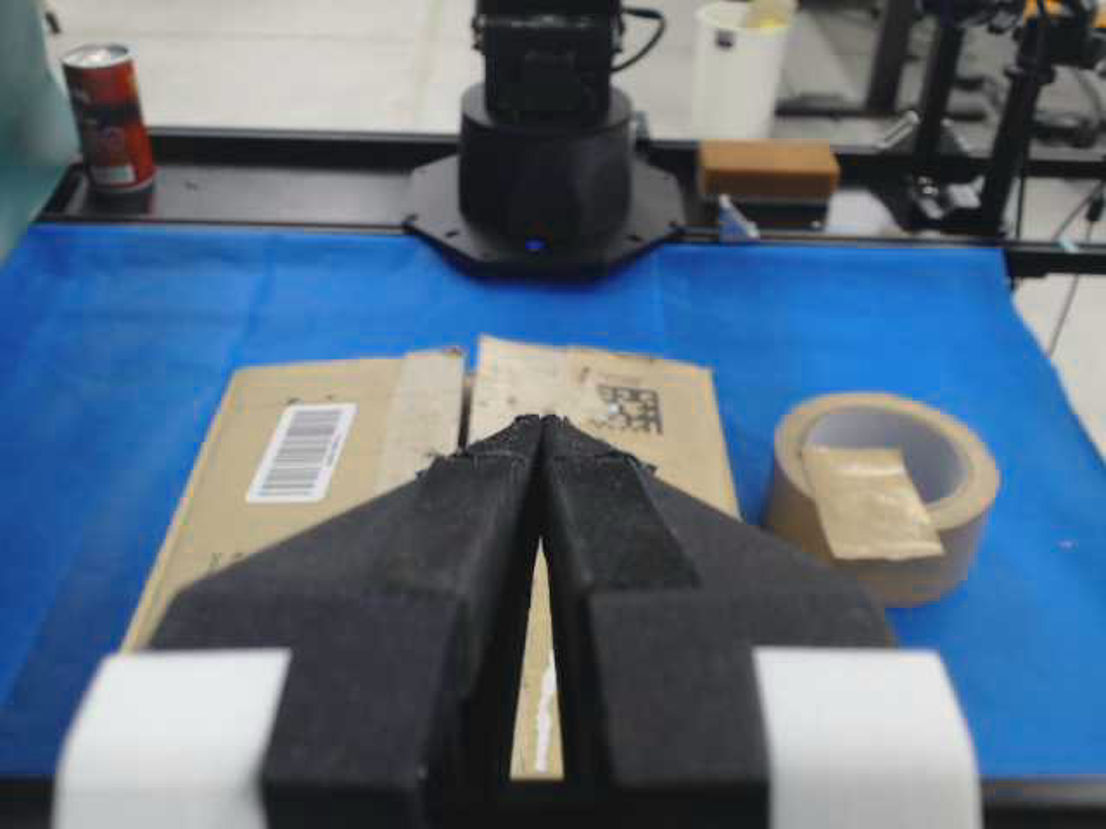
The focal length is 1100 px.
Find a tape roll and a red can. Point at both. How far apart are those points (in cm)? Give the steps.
Tape roll: at (925, 562), depth ≈ 49.1 cm
Red can: at (108, 113), depth ≈ 88.5 cm
Difference in the image plane ≈ 60.3 cm
Depth difference = 88.5 − 49.1 = 39.4 cm
Distance = √(difference in the image plane² + depth difference²) = √(60.3² + 39.4²) = 72.0 cm
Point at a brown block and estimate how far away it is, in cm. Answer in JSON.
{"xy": [768, 170], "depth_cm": 90.6}
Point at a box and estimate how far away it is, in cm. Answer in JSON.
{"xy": [329, 434], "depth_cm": 41.5}
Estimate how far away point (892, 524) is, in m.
0.488
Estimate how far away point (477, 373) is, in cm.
43.6
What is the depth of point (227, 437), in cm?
41.7
